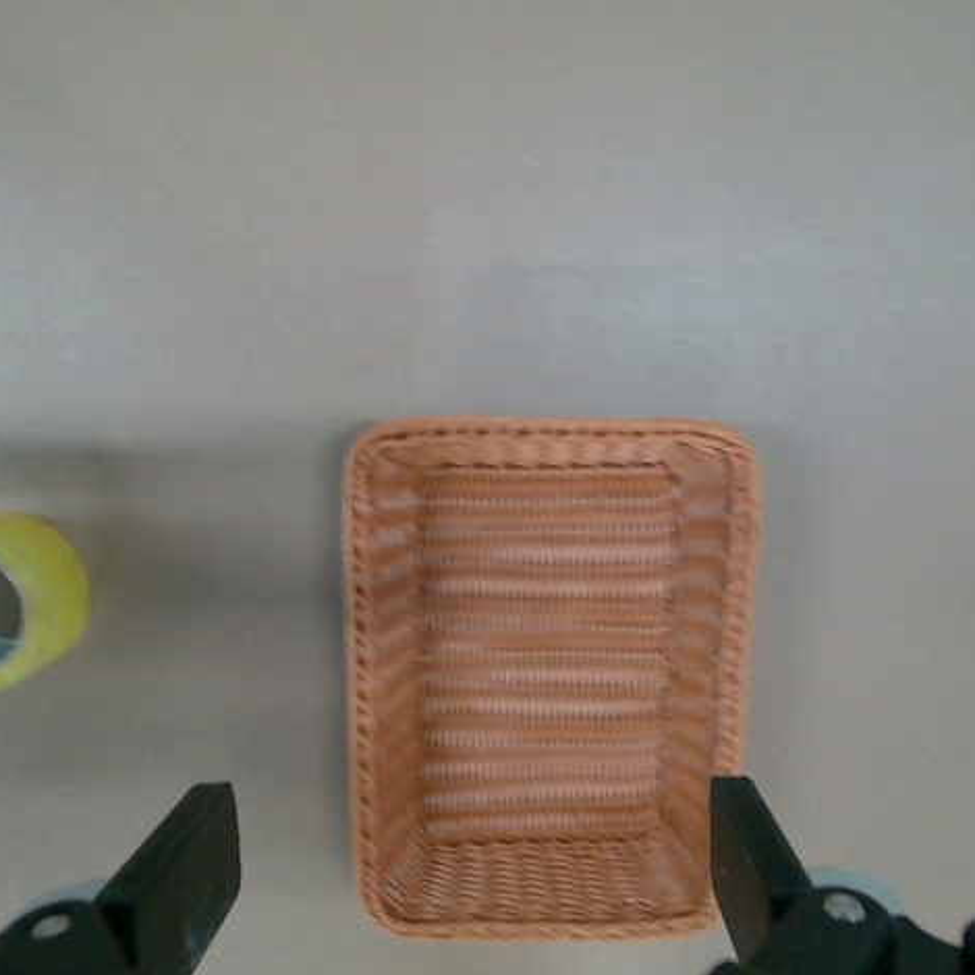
the basket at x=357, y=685 lateral displacement from the jaws (cm): left: 9.3
the basket forward separation from the gripper tips along the tool axis (cm): 33.5
